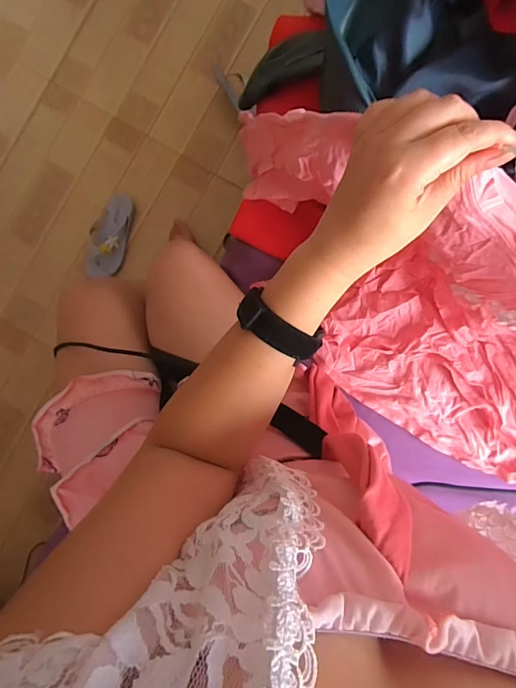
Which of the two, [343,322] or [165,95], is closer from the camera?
[343,322]

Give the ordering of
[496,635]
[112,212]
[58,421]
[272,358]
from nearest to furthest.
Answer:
[496,635] → [272,358] → [58,421] → [112,212]

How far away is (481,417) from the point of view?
0.543m

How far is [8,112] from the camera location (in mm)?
1050

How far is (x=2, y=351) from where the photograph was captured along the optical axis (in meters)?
1.018

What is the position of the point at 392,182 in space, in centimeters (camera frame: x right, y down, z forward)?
(7.8, -9.4, 23.9)

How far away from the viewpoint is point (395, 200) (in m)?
0.246

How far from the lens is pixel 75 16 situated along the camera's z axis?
1040 millimetres

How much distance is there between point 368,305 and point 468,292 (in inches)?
5.87

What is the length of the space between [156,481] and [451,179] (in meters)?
0.264

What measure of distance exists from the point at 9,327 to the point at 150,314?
0.667 m

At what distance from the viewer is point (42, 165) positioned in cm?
100.7

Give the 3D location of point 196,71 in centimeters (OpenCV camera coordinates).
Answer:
(-15.2, -67.5, 102.0)

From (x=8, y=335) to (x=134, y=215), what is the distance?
435mm

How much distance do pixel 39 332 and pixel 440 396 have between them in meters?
0.946

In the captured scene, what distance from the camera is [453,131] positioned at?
0.233 meters

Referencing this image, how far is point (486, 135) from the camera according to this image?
0.771 ft

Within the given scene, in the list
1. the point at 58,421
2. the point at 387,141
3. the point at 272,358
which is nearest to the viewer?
the point at 387,141

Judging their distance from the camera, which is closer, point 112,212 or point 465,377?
point 465,377

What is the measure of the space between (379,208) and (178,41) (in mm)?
1060

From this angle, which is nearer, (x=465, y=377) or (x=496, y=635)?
(x=496, y=635)

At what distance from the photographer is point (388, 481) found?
254mm

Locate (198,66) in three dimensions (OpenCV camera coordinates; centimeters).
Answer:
(-14.8, -68.9, 102.0)
